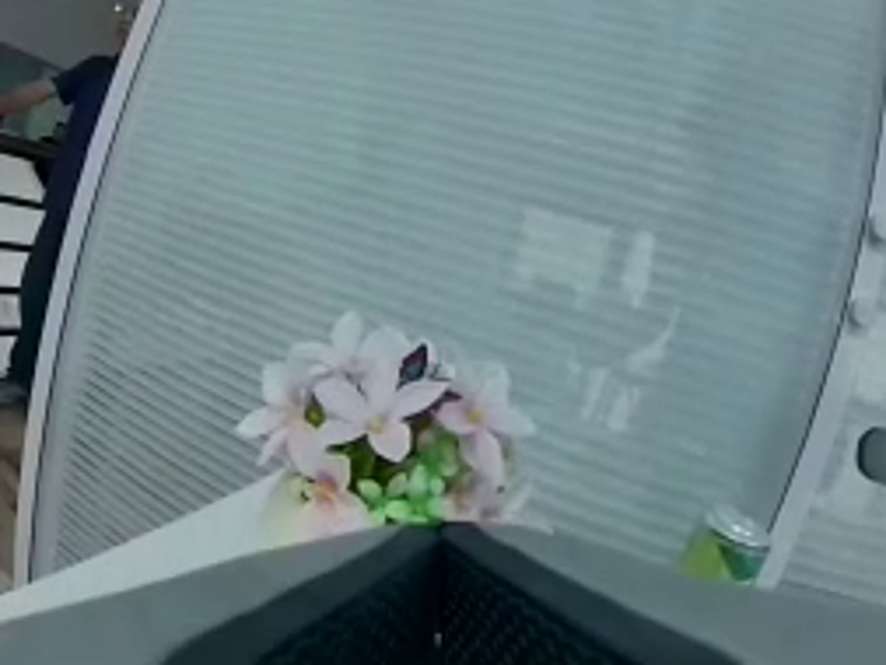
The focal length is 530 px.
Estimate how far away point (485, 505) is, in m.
0.285
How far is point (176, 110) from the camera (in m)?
0.786
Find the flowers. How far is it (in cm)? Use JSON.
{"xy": [386, 418], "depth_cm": 27.2}
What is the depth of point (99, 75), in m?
1.627
